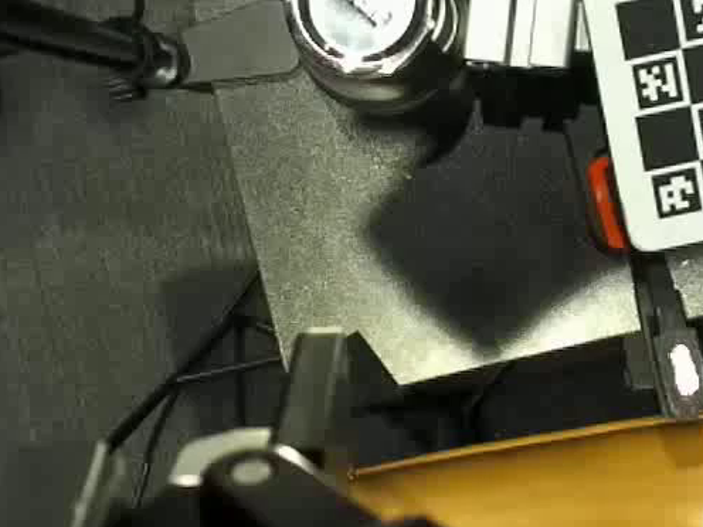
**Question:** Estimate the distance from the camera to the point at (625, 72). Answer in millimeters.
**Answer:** 389

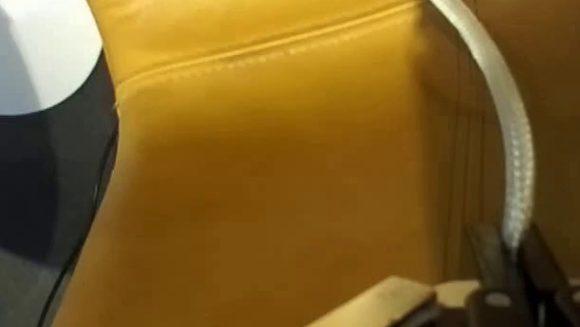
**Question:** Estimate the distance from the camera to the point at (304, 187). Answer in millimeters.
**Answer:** 304

